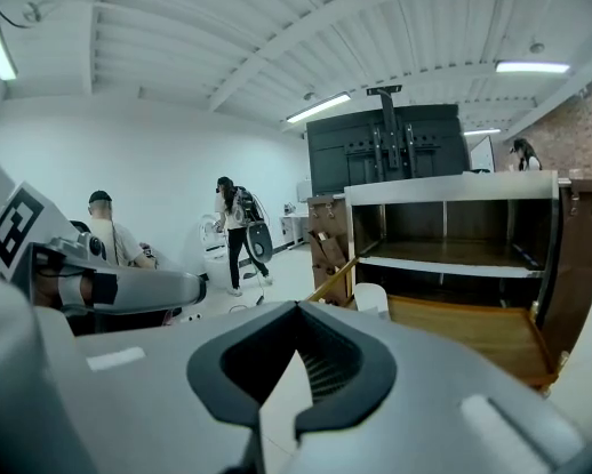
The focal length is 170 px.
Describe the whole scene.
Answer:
The view is a fisheye shot of a bright room with white walls, a white beamed ceiling and strip lights. A person in a dark cap sits on the left, another stands further back wearing a backpack-like device, and a third is partly visible on the right near a brick wall. An open shelf unit with dark compartments stands on the right, with the back of a large black screen behind it and grey gripper parts in the foreground.
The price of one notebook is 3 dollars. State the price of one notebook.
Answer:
One notebook costs 3 dollars.
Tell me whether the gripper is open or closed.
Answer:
The gripper looks closed or nearly closed, with its tips meeting.
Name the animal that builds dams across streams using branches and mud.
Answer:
The beaver builds dams from branches and mud.
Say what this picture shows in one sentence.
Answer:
A wide-angle view from a gripper shows a white-walled room with a few people, a shelf unit with a wooden tray-like surface, and the back of a large mounted screen.
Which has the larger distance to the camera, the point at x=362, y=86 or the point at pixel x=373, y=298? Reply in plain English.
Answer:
Seen from the camera, of the point at x=362, y=86 and the point at pixel x=373, y=298 the further one is the point at x=362, y=86.
